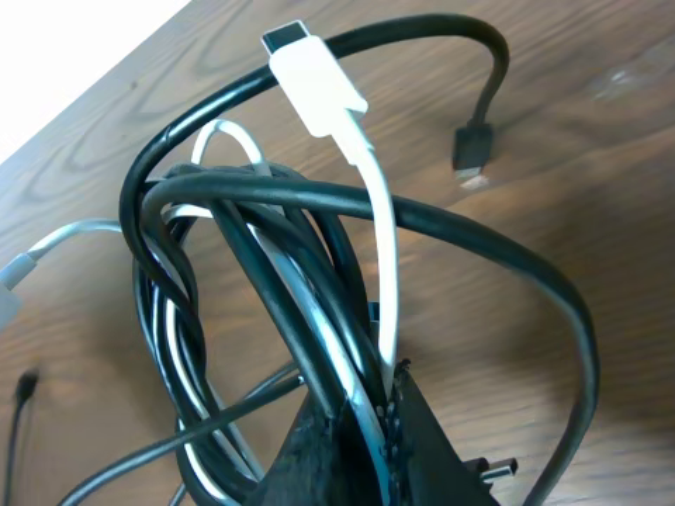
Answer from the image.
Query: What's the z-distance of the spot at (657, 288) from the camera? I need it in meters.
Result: The camera is 0.161 meters from the spot at (657, 288).
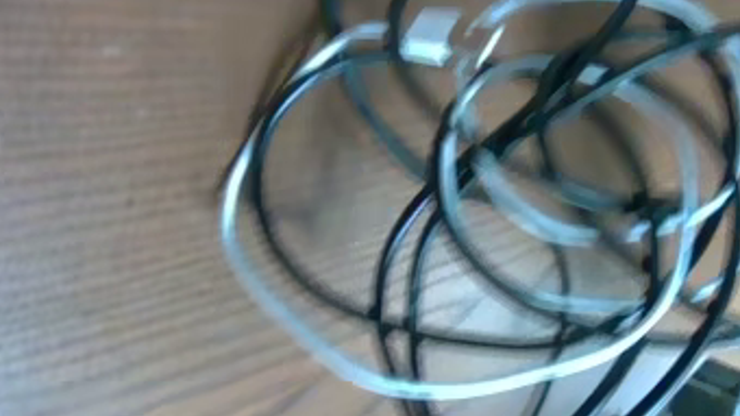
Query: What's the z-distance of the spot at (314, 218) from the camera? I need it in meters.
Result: The camera is 0.255 meters from the spot at (314, 218).
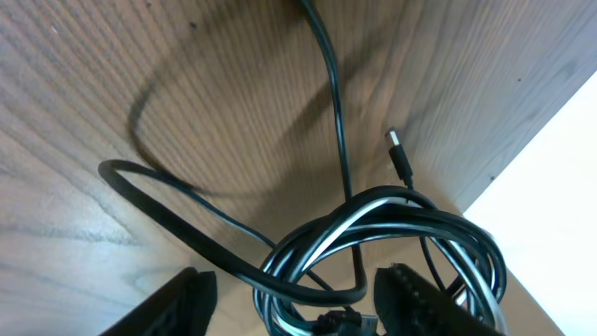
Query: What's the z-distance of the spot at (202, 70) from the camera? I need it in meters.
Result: The camera is 0.142 meters from the spot at (202, 70).
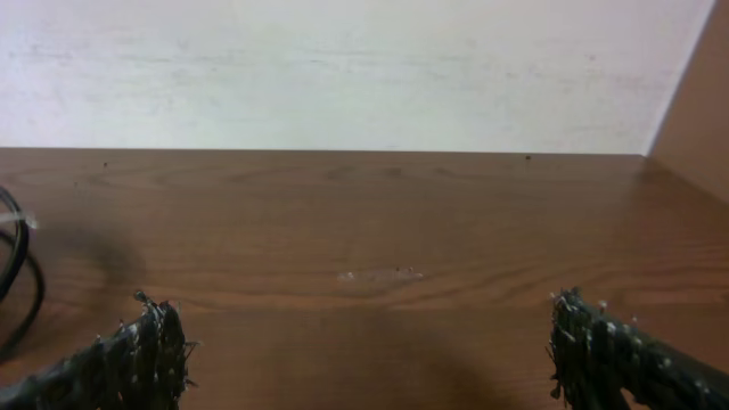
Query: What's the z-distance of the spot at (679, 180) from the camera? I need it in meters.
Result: The camera is 0.554 meters from the spot at (679, 180).
